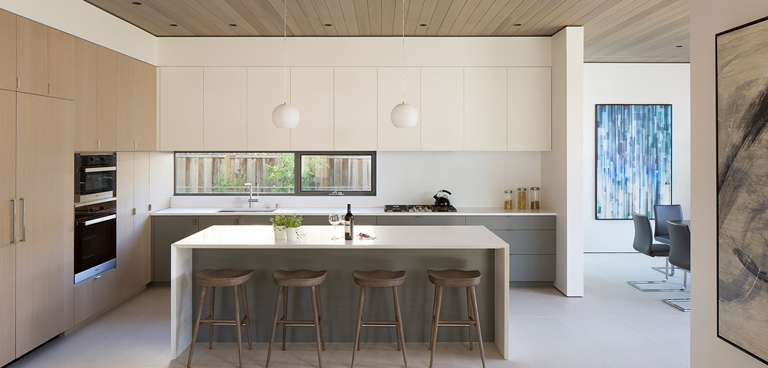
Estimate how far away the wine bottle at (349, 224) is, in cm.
365.3
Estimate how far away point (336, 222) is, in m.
3.65
